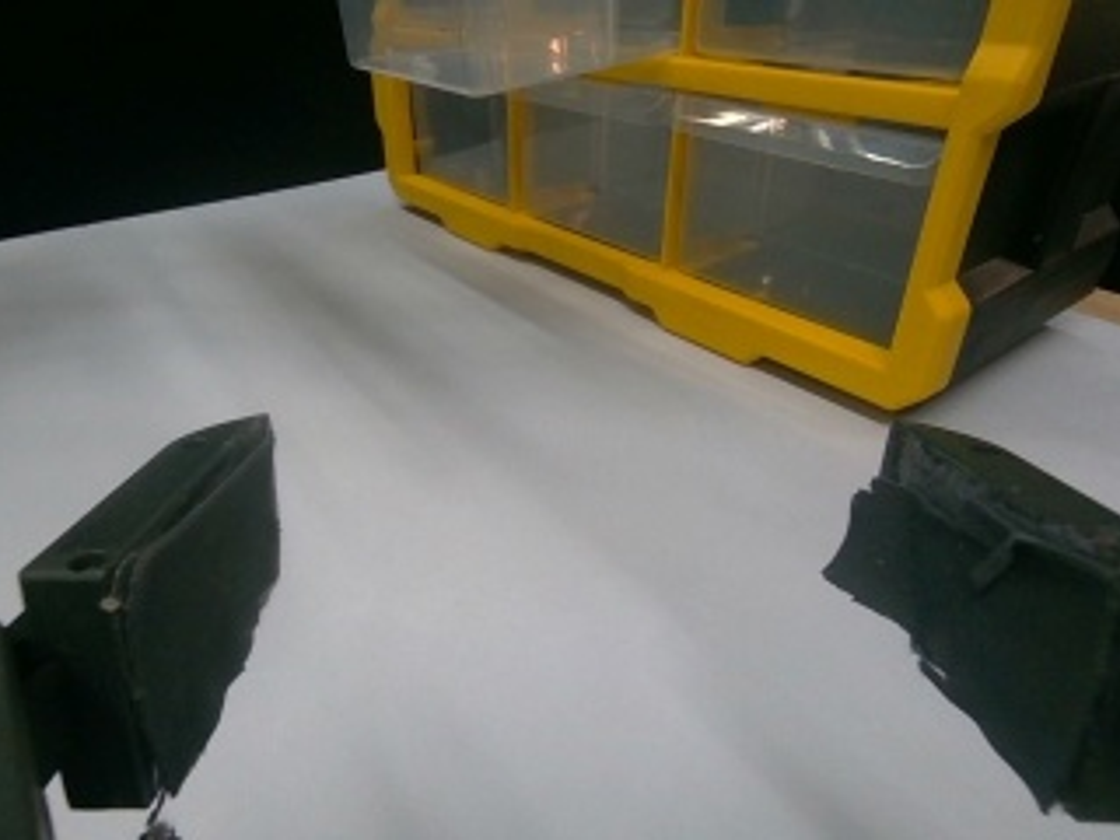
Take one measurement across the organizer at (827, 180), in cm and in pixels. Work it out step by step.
Real size: about 38.1 cm
Opposite edges: (411, 204), (1107, 204)
Apparent size = 1107 - 411 = 696 px
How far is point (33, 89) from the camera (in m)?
0.722
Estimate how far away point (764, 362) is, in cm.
33.8
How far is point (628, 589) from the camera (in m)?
0.226
